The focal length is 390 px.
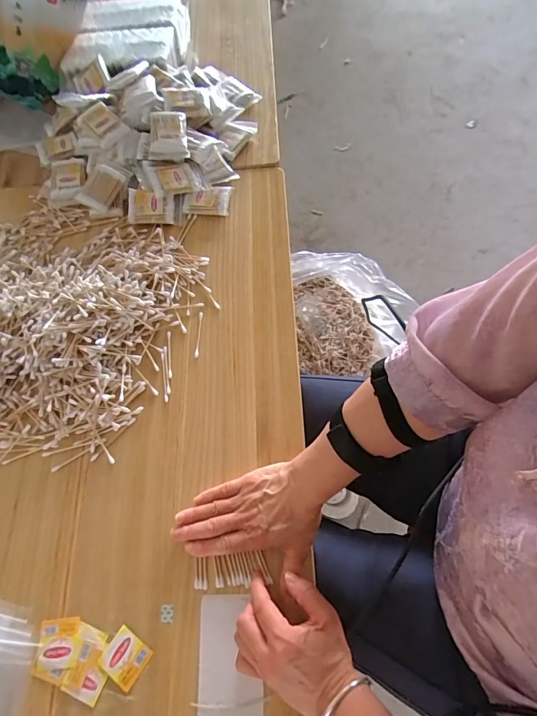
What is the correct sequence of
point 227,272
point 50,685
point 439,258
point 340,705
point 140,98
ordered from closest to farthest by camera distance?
point 340,705 < point 50,685 < point 227,272 < point 140,98 < point 439,258

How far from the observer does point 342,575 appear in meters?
0.430

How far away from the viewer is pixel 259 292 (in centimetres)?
60.5

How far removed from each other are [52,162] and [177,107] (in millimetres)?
250

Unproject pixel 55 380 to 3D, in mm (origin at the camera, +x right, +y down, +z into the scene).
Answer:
(-293, 31, 533)

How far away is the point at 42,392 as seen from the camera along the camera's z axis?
0.524 m

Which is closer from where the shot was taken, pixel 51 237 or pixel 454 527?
pixel 454 527

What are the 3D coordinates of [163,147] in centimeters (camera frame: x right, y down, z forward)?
(-18.0, -36.3, 66.7)

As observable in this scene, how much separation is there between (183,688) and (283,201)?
2.293 feet

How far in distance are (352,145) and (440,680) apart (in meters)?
1.599

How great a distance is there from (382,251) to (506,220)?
427 millimetres

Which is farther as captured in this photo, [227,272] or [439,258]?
[439,258]

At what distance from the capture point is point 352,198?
141.8 centimetres

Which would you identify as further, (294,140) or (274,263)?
(294,140)

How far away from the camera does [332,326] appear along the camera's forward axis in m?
1.056

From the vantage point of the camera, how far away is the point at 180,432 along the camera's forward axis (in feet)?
1.686

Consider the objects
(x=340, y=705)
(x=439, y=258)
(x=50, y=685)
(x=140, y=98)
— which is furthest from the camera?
(x=439, y=258)

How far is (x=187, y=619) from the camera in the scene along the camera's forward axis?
0.425 metres

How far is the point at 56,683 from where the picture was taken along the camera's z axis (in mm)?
411

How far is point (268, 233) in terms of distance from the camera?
0.656m

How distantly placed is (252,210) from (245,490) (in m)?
0.472

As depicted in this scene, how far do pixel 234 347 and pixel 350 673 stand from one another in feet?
1.284

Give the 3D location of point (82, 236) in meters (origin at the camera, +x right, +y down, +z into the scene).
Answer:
(-0.323, -0.210, 0.671)
